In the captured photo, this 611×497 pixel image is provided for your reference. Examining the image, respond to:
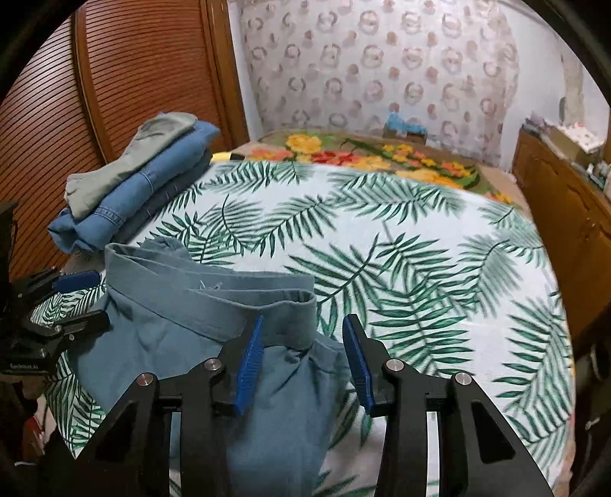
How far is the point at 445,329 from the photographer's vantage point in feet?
0.466

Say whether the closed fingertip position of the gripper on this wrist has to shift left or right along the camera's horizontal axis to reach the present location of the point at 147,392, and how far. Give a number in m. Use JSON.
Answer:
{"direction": "left", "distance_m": 0.053}

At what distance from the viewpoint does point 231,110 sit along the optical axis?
46.63 inches

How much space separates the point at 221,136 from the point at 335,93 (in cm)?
102.1

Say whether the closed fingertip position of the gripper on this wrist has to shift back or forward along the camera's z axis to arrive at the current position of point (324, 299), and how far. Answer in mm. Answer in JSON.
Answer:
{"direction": "forward", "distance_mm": 44}

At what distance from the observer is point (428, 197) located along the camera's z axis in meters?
0.246

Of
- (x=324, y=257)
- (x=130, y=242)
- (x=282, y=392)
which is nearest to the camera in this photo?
(x=282, y=392)

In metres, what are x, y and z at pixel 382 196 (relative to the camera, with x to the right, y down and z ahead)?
(0.086, -0.073, 0.255)

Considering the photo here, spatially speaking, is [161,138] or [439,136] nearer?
[161,138]

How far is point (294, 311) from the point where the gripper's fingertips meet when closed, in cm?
1.2

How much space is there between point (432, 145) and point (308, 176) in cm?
169.1

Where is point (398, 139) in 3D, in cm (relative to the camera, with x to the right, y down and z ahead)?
(64.1, -84.0, 141.8)

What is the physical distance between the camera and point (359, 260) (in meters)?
0.195

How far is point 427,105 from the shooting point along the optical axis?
1.304m

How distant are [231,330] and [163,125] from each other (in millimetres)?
343

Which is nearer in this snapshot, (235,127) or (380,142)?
(380,142)

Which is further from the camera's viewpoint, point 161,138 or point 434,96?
point 434,96

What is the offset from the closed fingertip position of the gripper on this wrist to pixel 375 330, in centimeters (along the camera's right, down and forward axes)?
(4.6, 1.0, 2.2)

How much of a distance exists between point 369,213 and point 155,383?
0.228 metres

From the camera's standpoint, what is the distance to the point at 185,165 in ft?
1.001

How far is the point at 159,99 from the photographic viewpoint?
0.665 meters

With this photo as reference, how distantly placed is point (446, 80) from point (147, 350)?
77.98 inches

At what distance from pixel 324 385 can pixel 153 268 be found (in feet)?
0.538

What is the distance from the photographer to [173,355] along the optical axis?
137 mm

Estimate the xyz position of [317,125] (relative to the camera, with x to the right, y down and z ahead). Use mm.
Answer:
(96, -1127, 1780)

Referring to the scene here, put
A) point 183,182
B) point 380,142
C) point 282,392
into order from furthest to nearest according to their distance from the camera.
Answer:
point 380,142, point 183,182, point 282,392

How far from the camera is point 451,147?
1.416m
